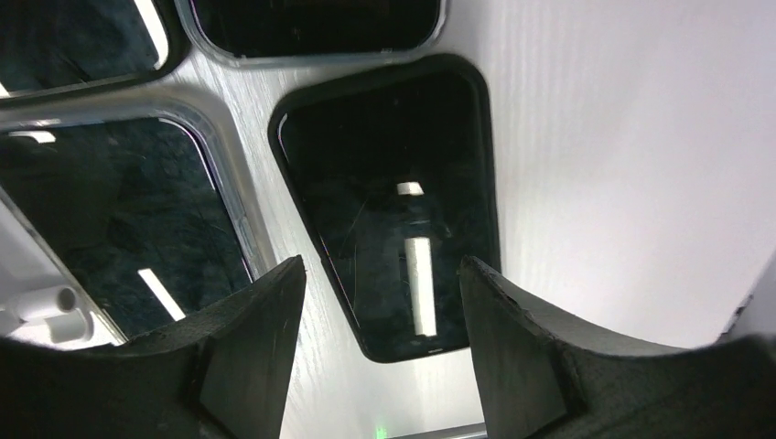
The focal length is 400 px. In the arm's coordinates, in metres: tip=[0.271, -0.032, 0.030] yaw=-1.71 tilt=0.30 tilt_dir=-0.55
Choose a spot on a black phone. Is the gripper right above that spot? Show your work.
Black phone: at (393, 211)
Spot straight below the gripper: (376, 236)
Offset right in the picture ~ 0.007 m
Offset up in the picture ~ 0.012 m
Picture right, in the arm's axes = (cos(yaw), sin(yaw)) = (cos(-1.71), sin(-1.71)) = (-0.139, -0.990)
Picture up, in the arm's axes = (-sin(yaw), cos(yaw)) = (0.990, -0.139)
Move = offset right * picture right + offset up * picture up = 0.007 * (-0.139, -0.990) + 0.012 * (0.990, -0.139) = (0.011, -0.009) m
New position = tip + move = (0.271, -0.032) + (0.011, -0.009) = (0.282, -0.041) m
Distance to move = sqrt(0.011**2 + (-0.009)**2) = 0.014 m
Lined up (within 0.02 m)? 0.014 < 0.02, so yes
